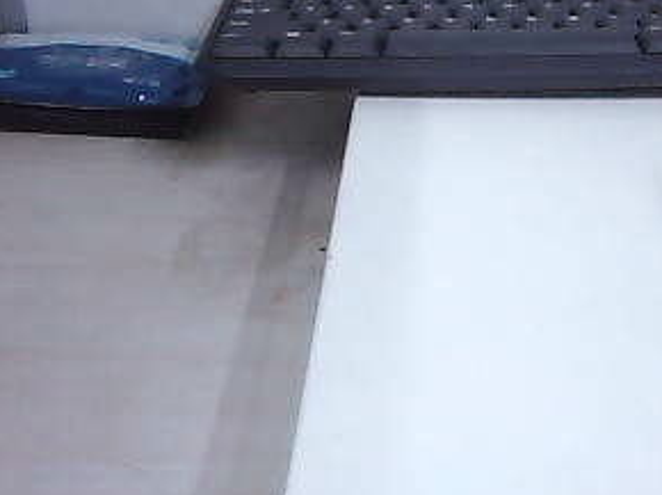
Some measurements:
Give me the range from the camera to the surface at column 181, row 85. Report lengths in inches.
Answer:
21.4 in
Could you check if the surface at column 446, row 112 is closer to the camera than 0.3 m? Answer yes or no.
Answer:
No
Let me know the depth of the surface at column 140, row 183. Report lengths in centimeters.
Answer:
50.8 cm
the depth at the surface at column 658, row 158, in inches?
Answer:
15.7 in
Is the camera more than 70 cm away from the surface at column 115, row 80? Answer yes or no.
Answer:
No
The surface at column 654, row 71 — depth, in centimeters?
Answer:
43.8 cm
